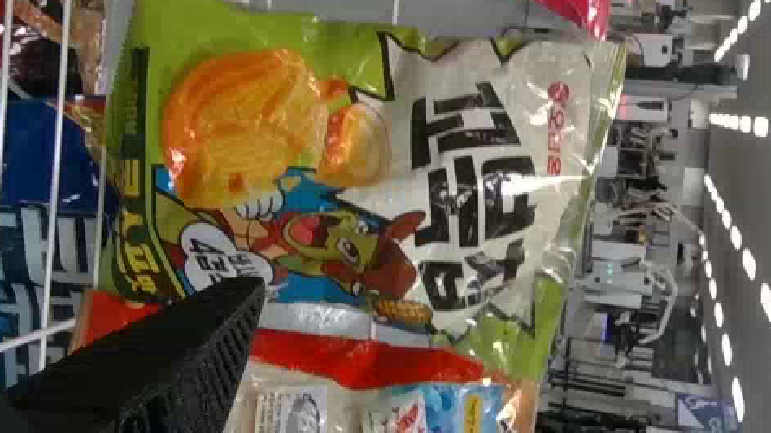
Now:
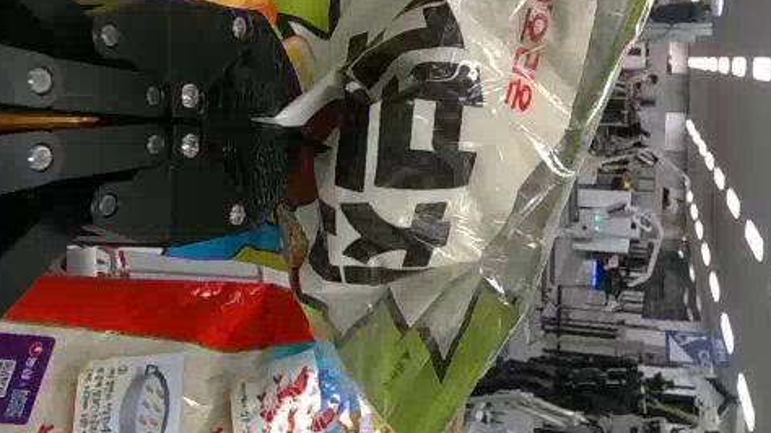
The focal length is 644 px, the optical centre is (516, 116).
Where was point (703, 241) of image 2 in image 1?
[716, 301]
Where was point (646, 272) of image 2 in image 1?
[657, 330]
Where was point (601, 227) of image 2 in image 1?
[614, 280]
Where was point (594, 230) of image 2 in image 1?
[607, 283]
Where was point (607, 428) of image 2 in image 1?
out of view
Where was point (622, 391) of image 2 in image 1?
out of view
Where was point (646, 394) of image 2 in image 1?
out of view
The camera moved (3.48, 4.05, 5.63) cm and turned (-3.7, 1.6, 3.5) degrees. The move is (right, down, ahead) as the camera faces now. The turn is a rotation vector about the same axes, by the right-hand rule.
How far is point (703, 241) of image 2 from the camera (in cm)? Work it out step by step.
Match in image 1: (716, 301)
Lens distortion: small
With the camera's turn undone = (716, 301) rotated by (3.7, -1.6, -3.5) degrees = (703, 244)
Parallax in y = 244 - 241 = 3 px, too small to triangulate
Depth by eye ≈ 629.5 cm
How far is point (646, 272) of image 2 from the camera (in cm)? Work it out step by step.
Match in image 1: (657, 330)
Lens distortion: small
With the camera's turn undone = (657, 330) rotated by (3.7, -1.6, -3.5) degrees = (647, 275)
Parallax in y = 275 - 272 = 3 px, too small to triangulate
Depth by eye ≈ 623.6 cm
